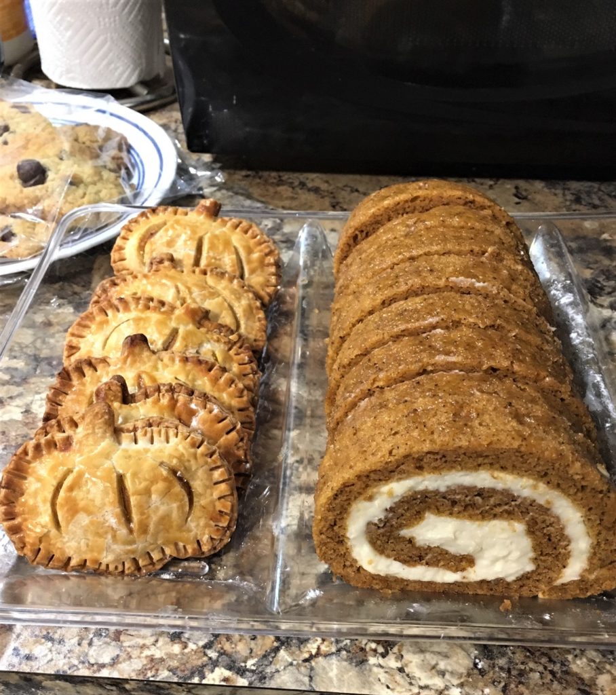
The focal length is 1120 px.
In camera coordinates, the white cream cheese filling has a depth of 42.1cm.
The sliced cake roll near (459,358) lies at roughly 42.0cm from the camera.
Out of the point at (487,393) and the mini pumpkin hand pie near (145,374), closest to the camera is the point at (487,393).
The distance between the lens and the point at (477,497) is 41.1cm.
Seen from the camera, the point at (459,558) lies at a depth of 42.7cm.
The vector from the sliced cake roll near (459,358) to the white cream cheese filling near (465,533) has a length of 6.6cm.
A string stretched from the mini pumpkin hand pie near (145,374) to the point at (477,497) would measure 14.9cm.
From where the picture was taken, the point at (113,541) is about 43.1cm away.
